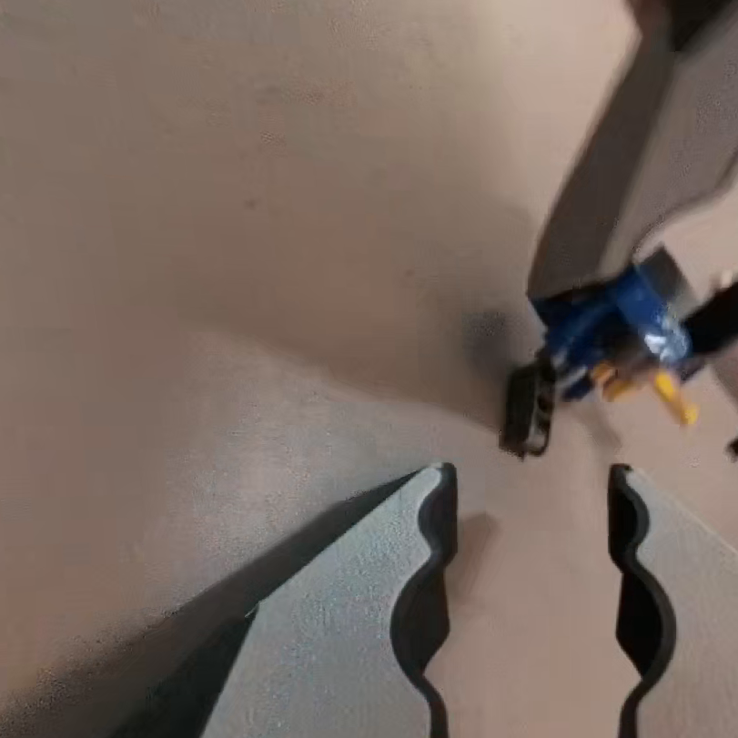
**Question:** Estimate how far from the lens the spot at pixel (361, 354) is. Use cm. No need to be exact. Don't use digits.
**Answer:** fifteen centimetres

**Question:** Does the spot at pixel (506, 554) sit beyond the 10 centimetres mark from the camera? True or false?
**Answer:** true

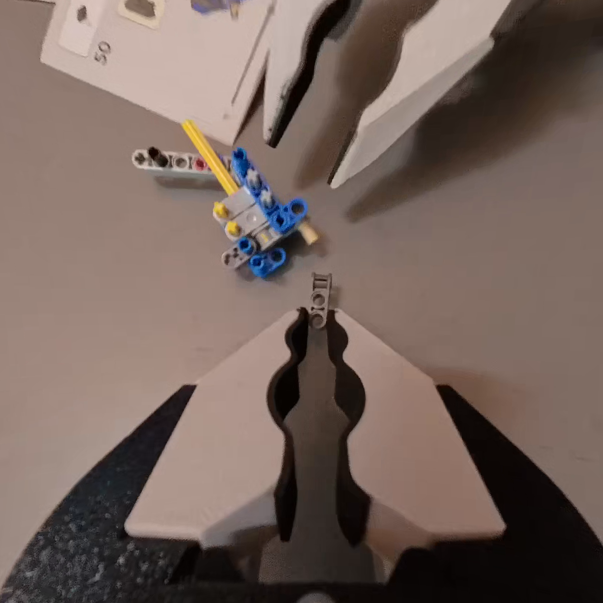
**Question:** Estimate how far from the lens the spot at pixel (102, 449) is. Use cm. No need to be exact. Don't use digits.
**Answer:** fourteen centimetres

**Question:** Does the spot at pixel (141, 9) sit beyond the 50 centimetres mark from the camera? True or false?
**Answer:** false

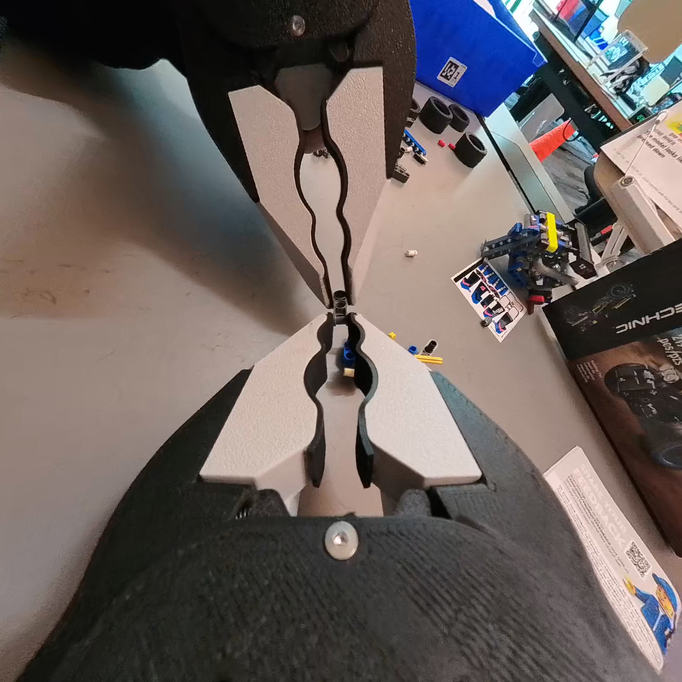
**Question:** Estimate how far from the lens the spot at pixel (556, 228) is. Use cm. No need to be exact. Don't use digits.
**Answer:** thirty centimetres

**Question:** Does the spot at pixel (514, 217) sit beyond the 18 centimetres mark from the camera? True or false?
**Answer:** true

